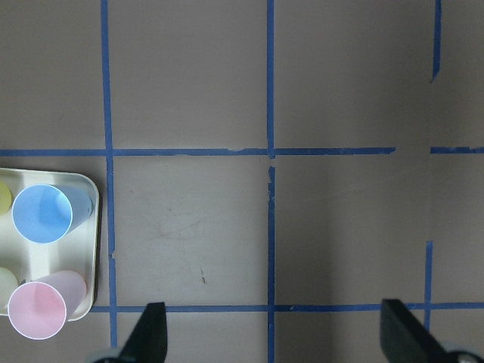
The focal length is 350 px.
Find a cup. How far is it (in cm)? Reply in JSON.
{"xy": [42, 304], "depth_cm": 49.4}
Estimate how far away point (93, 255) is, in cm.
52.4
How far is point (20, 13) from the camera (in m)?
0.500
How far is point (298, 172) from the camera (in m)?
0.523
